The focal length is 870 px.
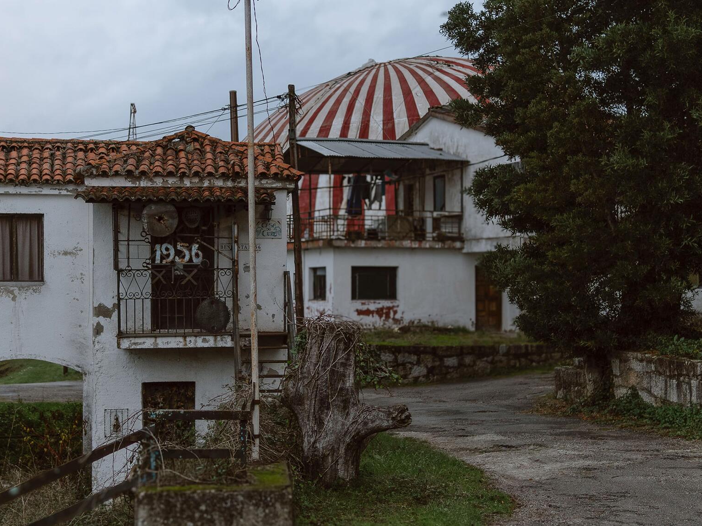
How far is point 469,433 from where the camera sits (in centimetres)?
1550

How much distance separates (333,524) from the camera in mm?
8149

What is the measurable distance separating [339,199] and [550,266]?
54.4 ft

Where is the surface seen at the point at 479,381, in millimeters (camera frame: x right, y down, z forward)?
(3572, 3304, 24422)

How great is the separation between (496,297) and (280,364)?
16.0 meters

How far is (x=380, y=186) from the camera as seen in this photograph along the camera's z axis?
101 feet

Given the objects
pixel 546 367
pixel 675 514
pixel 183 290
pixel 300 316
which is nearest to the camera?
pixel 675 514

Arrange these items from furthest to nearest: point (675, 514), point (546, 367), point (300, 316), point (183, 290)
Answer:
point (546, 367) > point (300, 316) > point (183, 290) > point (675, 514)

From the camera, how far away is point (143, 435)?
7461 millimetres

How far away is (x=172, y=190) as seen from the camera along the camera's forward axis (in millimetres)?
14698

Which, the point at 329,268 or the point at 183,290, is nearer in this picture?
the point at 183,290

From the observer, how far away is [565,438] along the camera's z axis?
14321mm

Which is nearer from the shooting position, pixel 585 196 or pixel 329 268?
pixel 585 196

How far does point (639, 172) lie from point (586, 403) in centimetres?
484

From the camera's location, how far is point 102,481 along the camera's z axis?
14.3 meters

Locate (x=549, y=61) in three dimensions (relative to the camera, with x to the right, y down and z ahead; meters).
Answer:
(3.85, -3.91, 17.13)

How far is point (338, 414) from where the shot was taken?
988 cm

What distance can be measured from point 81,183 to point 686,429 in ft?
36.7

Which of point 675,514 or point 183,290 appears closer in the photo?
point 675,514

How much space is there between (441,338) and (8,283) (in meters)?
14.4

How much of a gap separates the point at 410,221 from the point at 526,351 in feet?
20.4

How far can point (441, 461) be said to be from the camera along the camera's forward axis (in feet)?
41.3

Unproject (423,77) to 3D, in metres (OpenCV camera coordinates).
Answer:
(2.84, -7.33, 34.60)
